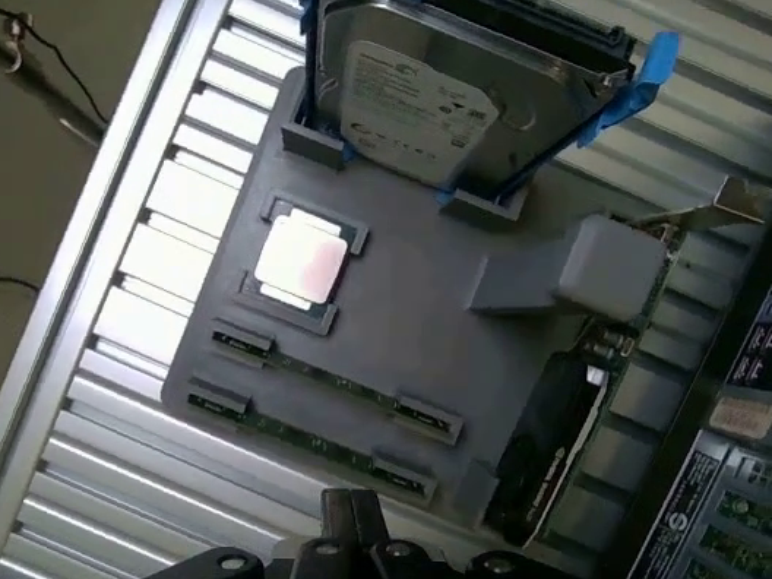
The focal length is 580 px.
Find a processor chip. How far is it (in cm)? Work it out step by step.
Pixel: (301, 256)
Edges: (285, 302), (317, 218)
Span in the image = √((317 - 285)² + (302 - 218)²) = 90 px
True span ≈ 4.8 cm
Distance = focal length · true span / span in the image = 580 · 4.8 / 90 = 30.9 cm
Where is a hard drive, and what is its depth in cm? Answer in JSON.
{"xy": [465, 84], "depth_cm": 20.0}
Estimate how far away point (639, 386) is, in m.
0.331
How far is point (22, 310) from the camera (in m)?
1.189
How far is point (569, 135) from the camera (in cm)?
20.8
